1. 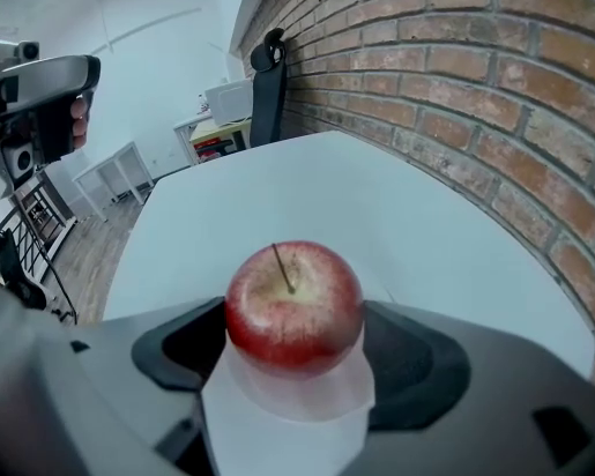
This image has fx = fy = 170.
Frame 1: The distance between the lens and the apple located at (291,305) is 71 mm.
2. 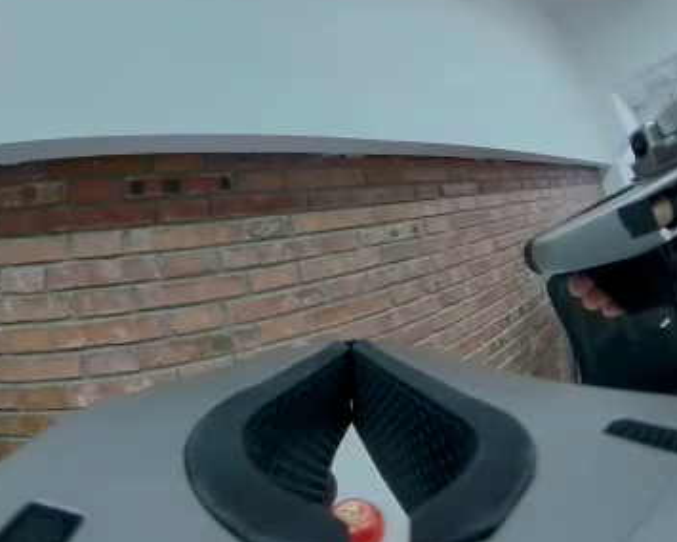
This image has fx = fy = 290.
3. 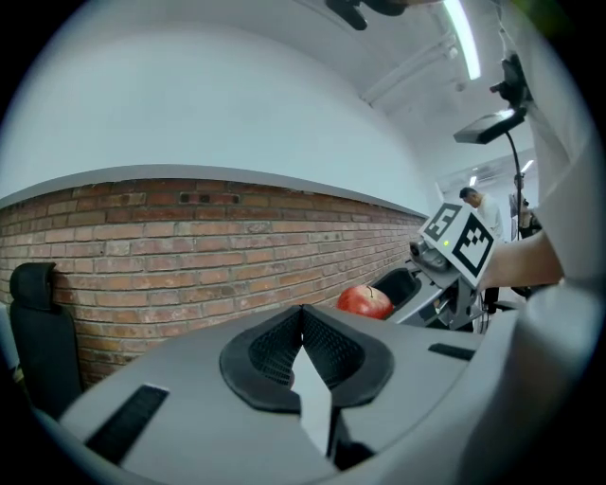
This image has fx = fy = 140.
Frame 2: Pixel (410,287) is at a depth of 840 mm.
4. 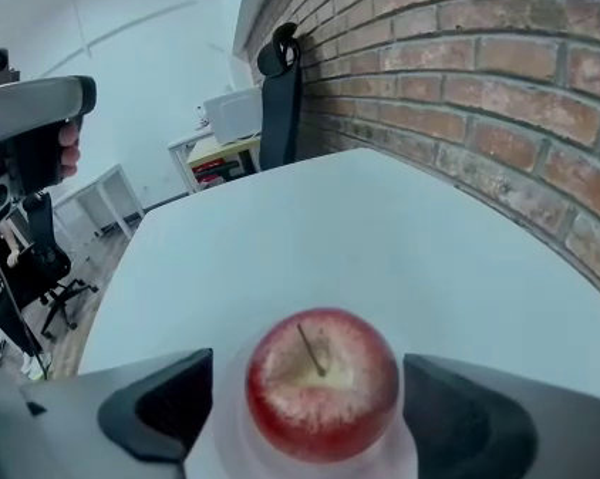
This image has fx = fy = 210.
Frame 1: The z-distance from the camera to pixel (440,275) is 167 mm.
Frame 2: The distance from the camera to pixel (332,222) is 738 mm.
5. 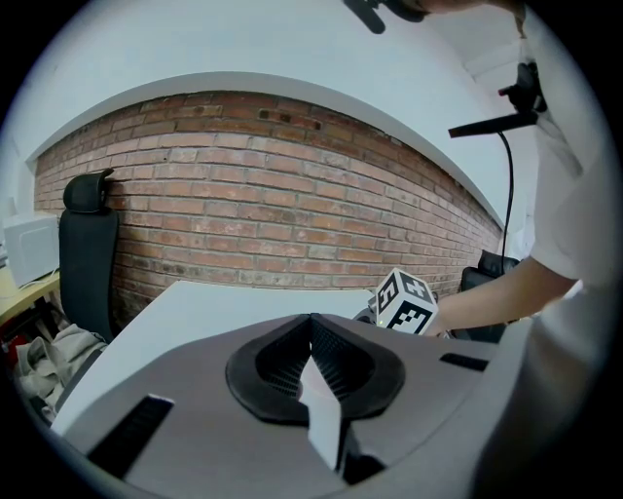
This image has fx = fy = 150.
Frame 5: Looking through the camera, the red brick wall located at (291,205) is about 495 mm away.
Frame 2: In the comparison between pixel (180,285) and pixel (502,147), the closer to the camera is pixel (180,285).
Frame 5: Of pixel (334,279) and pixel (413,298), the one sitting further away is pixel (334,279).
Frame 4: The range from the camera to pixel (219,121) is 1007 mm.
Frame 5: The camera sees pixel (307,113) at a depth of 425 mm.
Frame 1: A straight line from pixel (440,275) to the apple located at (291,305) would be 193 mm long.
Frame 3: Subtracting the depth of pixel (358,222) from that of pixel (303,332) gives -843 mm.
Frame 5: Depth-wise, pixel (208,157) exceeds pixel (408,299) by 233 mm.
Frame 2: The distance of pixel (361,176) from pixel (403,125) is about 187 mm.
